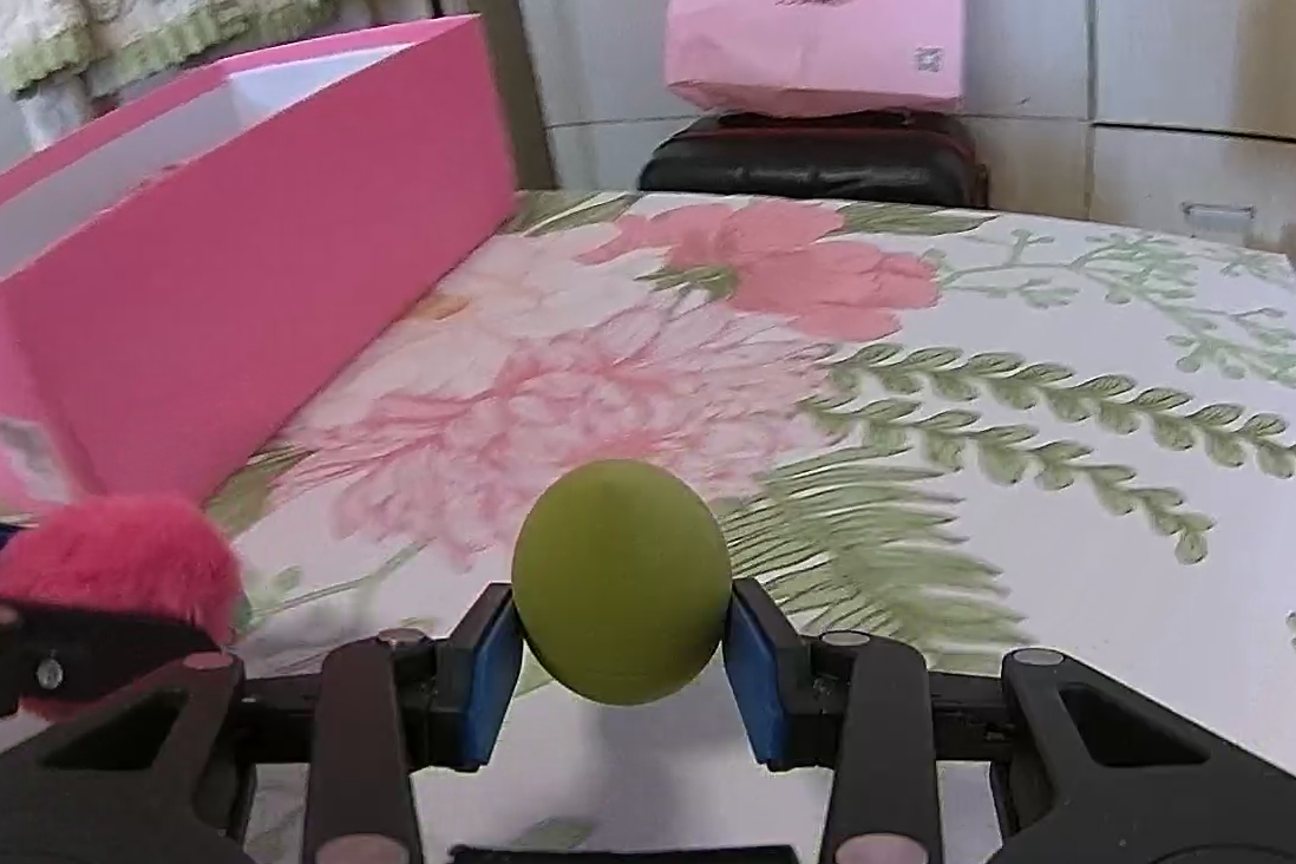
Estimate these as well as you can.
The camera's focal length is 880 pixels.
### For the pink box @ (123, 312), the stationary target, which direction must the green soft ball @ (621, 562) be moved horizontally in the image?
Left

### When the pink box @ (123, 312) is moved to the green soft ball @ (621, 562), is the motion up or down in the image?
Down

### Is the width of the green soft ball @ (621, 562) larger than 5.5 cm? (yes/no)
No

